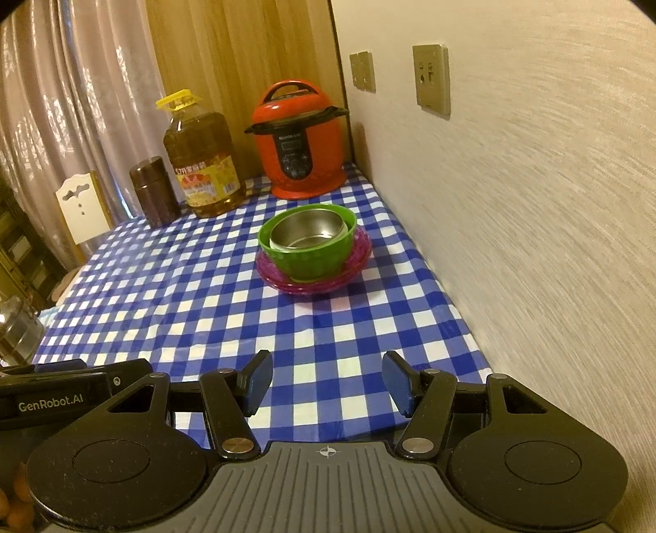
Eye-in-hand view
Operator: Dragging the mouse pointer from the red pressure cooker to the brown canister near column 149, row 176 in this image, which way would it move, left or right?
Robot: Left.
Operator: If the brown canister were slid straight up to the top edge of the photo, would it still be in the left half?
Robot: Yes.
